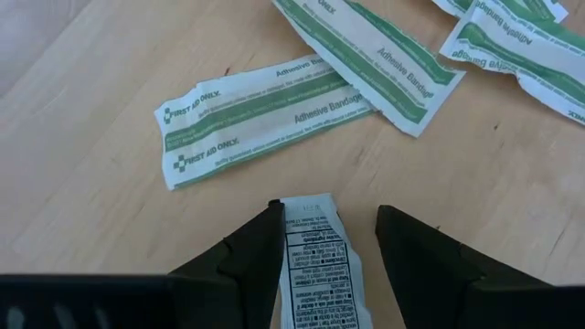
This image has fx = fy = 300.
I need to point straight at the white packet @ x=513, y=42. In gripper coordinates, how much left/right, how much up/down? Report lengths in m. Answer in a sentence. The sideways and vertical offset from the gripper's axis to the white packet @ x=513, y=42 is 0.076 meters to the right and 0.062 meters up.
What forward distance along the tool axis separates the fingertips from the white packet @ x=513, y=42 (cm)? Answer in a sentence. The forward distance from the fingertips along the gripper's axis to the white packet @ x=513, y=42 is 2.9 centimeters.
